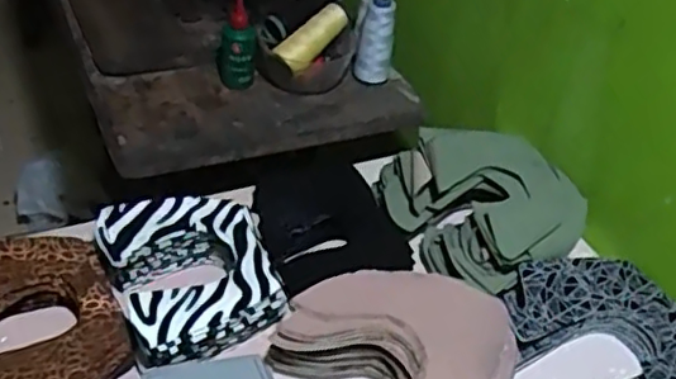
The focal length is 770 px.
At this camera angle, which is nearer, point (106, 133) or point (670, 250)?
point (670, 250)

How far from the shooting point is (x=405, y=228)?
29.50 inches

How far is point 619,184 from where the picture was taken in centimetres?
73.4

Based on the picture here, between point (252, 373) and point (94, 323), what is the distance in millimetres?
143

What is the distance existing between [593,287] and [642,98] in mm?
179

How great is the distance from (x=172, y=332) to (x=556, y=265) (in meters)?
0.349

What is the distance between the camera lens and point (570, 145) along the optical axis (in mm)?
790

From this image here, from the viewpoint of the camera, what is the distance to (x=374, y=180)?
0.807 meters

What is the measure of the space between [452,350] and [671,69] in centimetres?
31.0

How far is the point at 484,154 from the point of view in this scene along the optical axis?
772 mm

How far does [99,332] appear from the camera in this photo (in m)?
0.628

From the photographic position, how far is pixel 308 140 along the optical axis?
2.944ft

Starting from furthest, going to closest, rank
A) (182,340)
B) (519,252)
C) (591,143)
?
(591,143), (519,252), (182,340)

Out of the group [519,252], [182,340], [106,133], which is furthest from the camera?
[106,133]

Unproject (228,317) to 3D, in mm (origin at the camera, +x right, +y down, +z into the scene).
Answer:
(-90, 105, 631)

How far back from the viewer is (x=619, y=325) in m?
0.699

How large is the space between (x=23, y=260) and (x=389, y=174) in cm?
34.8

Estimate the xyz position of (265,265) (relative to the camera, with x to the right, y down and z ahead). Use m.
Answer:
(-0.062, 0.065, 0.657)

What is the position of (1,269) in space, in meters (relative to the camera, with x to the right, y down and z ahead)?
(-0.283, 0.067, 0.651)

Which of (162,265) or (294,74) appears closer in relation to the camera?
(162,265)

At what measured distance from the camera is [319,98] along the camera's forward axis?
3.095ft

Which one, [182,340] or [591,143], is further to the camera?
[591,143]

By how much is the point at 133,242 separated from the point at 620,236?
458mm
